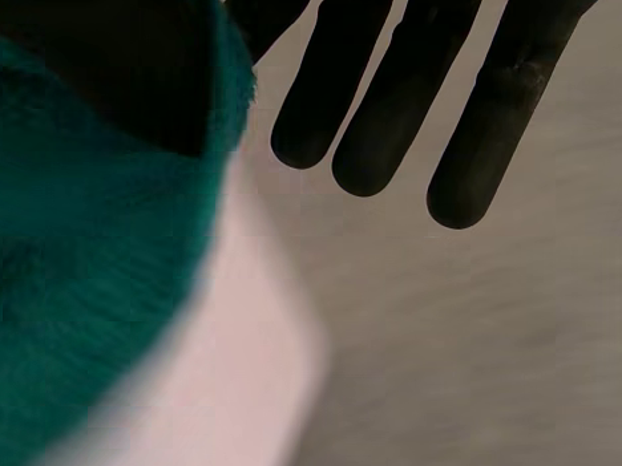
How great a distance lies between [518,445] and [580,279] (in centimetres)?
24.1

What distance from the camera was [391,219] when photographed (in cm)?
63.2

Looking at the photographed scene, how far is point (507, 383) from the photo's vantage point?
660mm

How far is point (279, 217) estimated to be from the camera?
0.67m

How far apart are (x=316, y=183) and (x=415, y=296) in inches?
7.30

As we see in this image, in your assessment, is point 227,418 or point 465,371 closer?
point 227,418

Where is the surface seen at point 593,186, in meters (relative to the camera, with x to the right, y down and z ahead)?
(0.298, -0.050, 0.557)

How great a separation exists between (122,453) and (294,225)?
35.9 cm

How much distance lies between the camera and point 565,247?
0.58 metres

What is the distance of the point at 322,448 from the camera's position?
2.585 ft

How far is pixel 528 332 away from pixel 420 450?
0.767ft

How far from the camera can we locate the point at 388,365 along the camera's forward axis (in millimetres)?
703

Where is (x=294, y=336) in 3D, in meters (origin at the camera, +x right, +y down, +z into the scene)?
(-0.021, 0.130, 0.668)

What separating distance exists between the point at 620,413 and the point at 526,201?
0.929ft

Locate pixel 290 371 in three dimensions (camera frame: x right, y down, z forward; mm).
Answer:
(-25, 162, 624)

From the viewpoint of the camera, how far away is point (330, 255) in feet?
2.19

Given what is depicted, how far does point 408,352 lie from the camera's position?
0.69 m

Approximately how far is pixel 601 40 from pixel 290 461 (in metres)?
0.70

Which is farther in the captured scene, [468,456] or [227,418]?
[468,456]

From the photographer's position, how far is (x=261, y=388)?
555mm
